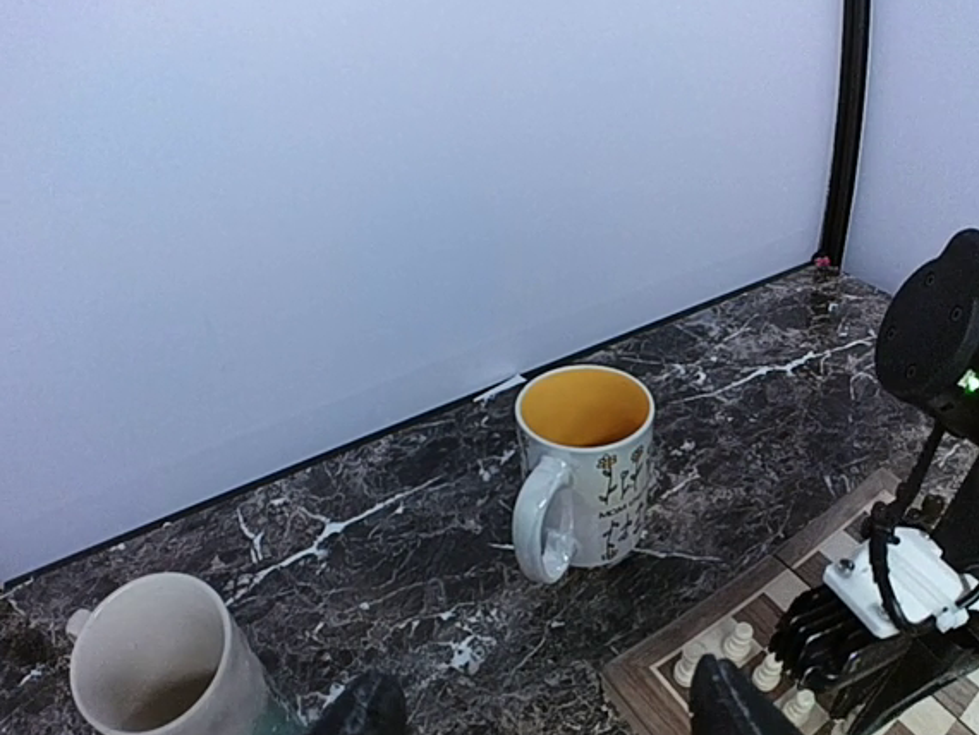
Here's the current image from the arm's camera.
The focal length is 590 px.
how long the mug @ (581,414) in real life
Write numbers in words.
Fourteen centimetres
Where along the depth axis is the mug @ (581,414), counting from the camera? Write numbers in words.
Forty-one centimetres
